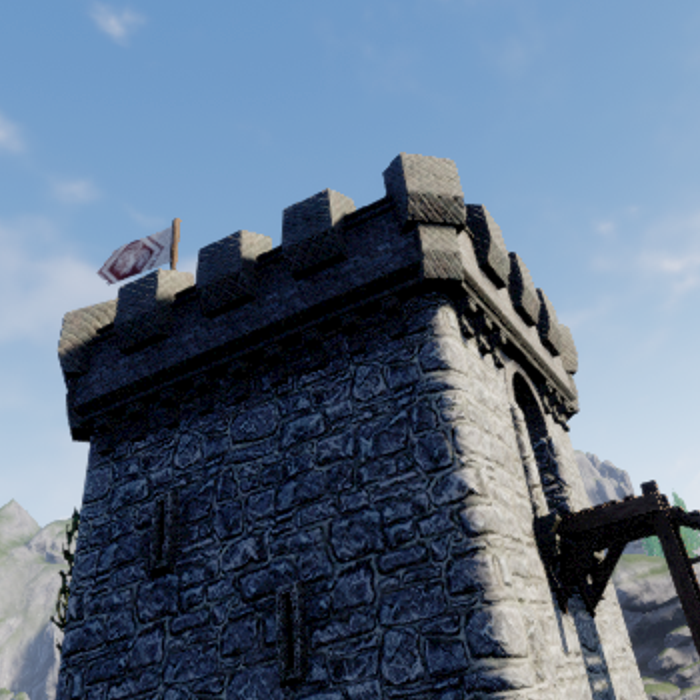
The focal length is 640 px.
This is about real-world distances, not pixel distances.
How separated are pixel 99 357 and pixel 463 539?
11.0 metres

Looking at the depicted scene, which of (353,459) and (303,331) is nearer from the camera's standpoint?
(353,459)

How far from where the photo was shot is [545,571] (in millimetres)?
12954

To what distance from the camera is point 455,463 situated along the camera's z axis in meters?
11.8

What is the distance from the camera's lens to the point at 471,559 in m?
11.0

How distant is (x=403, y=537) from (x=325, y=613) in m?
1.91

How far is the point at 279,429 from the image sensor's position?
1432 cm

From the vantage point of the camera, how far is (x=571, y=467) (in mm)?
18836

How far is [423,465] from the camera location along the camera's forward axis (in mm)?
12122

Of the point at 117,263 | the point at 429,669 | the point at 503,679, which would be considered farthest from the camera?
the point at 117,263

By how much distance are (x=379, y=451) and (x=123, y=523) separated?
6.51 meters

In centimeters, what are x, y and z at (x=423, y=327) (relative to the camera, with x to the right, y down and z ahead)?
(157, -45, 1323)

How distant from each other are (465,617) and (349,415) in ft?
14.5

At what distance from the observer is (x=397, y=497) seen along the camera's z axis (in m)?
12.2

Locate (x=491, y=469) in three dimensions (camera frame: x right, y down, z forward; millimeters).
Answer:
(2733, 2268, 12202)

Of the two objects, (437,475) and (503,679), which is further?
(437,475)

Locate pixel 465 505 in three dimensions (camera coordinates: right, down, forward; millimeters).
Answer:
(2080, 2715, 11415)

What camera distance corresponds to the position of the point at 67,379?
705 inches

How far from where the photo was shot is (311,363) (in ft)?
46.9

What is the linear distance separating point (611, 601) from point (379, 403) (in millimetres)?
9504

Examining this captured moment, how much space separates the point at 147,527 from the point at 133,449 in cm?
205

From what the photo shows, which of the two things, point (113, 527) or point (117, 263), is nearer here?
point (113, 527)

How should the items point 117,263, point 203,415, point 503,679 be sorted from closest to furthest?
point 503,679 < point 203,415 < point 117,263
